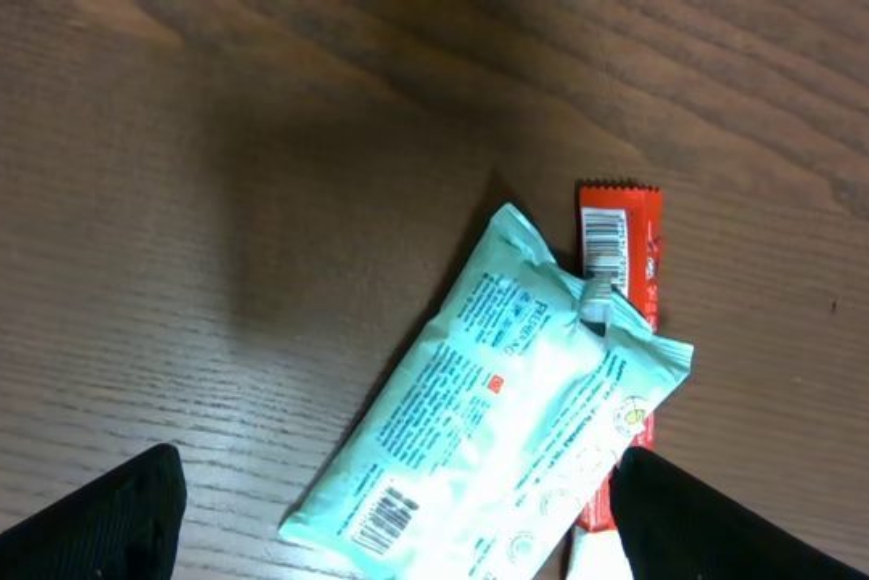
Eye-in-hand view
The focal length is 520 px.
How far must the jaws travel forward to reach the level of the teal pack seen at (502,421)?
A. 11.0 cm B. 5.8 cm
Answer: B
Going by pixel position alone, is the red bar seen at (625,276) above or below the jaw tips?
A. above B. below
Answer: A
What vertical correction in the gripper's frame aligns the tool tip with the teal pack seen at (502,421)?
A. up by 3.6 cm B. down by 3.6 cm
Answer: B
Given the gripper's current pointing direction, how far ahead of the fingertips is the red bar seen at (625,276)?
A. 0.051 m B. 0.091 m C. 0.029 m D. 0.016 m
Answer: B
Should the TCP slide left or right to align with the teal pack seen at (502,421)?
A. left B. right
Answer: B
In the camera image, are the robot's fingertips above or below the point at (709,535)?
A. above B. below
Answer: A
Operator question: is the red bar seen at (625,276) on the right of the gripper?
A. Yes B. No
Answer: A
